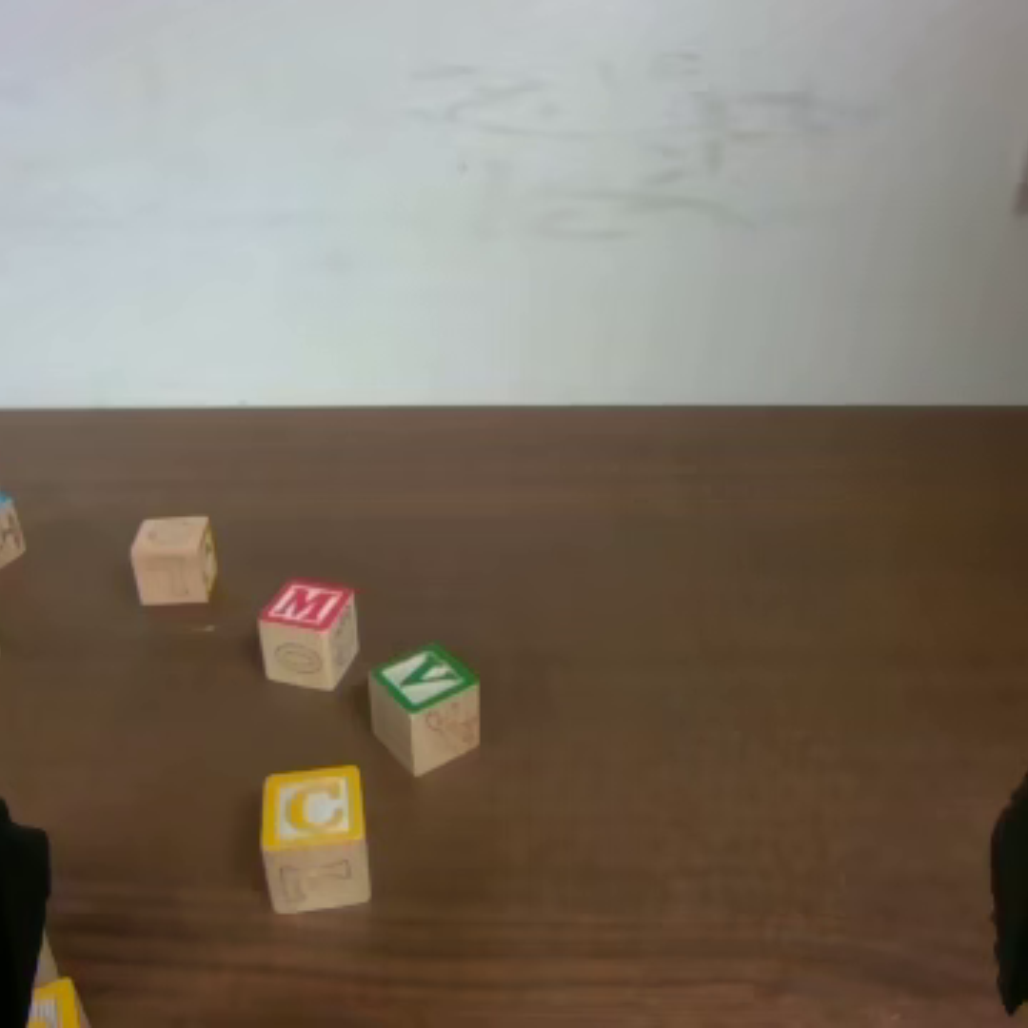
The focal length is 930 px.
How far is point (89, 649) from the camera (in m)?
0.403
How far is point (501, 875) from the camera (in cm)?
29.8
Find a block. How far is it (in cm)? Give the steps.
Pixel: (318, 872)
Edge pixels: (305, 771), (322, 907)
Apparent size = sqrt((322 - 305)^2 + (907 - 771)^2) = 137 px
True size ≈ 4.1 cm
Distance = focal length * true size / apparent size = 930 * 4.1 / 137 = 27.8 cm
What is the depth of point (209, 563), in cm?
43.3
